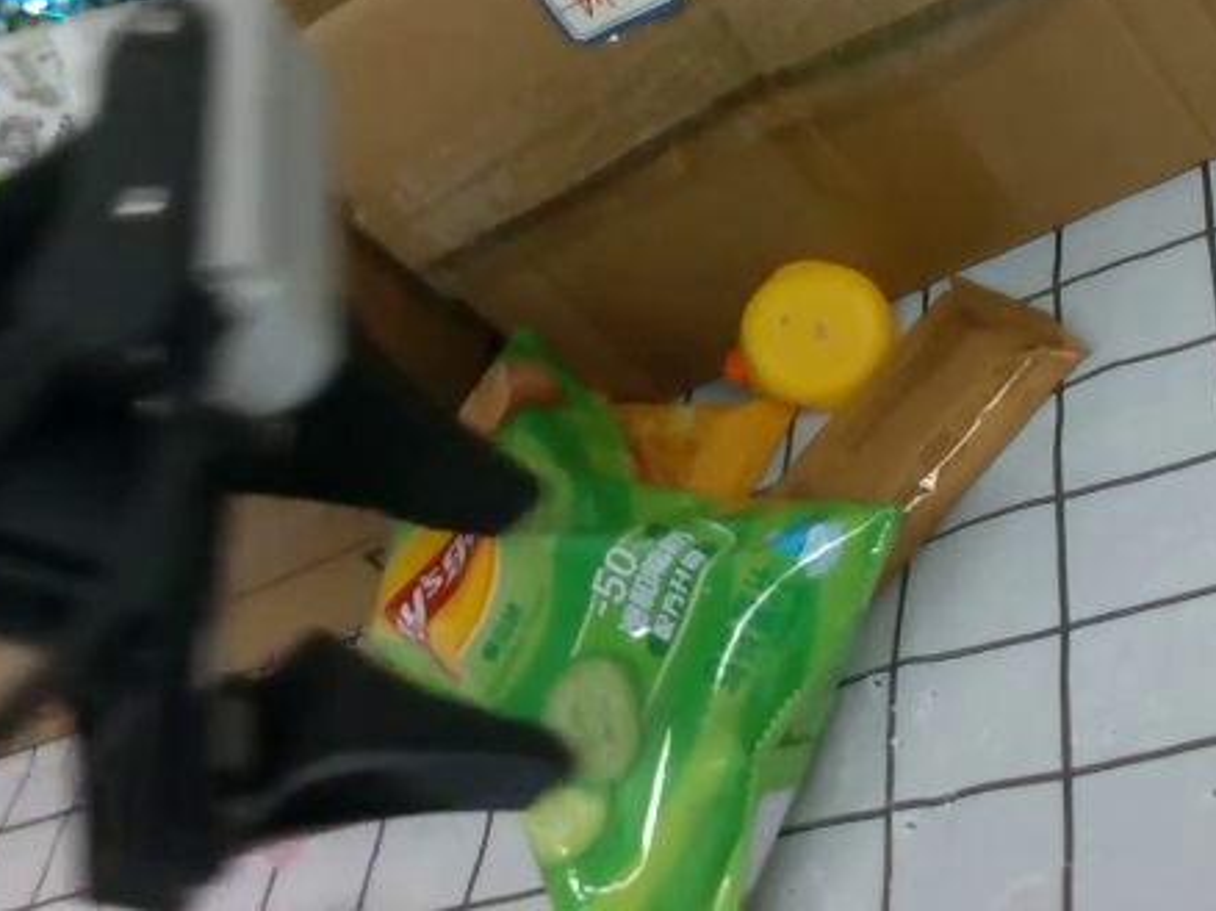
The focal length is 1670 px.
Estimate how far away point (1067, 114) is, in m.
0.482
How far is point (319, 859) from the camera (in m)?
0.543
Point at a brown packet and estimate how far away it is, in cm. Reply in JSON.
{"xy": [948, 400], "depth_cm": 47.9}
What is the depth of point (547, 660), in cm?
41.5
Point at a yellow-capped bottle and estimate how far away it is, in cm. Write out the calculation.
Pixel: (812, 328)
Endpoints: (754, 391), (868, 278)
Size in the image = sqrt((868 - 754)**2 + (391 - 278)**2) = 161 px
True size ~ 5.1 cm
Depth = focal length * true size / size in the image = 1670 * 5.1 / 161 = 52.9 cm
